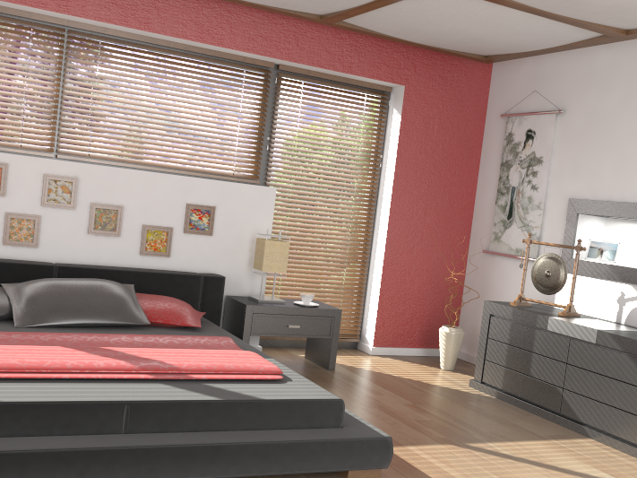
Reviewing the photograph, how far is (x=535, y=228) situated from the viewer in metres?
5.79

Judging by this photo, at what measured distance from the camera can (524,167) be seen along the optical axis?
596 centimetres

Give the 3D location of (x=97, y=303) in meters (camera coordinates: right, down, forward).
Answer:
(-1.21, 0.35, 4.39)

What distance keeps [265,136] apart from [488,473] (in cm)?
317

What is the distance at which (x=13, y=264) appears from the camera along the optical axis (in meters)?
4.76

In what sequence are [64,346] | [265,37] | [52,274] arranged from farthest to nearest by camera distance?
1. [265,37]
2. [52,274]
3. [64,346]

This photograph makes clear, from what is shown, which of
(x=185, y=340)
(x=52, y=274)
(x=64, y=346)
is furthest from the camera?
(x=52, y=274)

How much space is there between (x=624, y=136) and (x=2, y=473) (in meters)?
4.17

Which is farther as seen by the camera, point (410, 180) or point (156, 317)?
point (410, 180)

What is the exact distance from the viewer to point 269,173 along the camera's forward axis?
5910 mm

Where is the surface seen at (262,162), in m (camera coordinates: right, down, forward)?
(-0.41, -0.56, 5.90)

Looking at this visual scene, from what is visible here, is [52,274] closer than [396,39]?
Yes

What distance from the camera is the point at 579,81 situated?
18.2ft

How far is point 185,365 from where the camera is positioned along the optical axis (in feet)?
11.4

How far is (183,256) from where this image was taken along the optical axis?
5391mm

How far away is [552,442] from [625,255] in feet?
5.62

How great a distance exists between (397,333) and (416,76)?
2012 millimetres

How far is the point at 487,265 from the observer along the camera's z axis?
20.6ft

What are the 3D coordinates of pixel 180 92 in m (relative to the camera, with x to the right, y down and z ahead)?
(-0.96, -1.02, 5.63)

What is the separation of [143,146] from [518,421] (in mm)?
3046

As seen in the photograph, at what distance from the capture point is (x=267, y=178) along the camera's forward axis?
5909 mm

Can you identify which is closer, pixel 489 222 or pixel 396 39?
pixel 396 39

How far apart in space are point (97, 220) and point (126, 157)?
589 millimetres
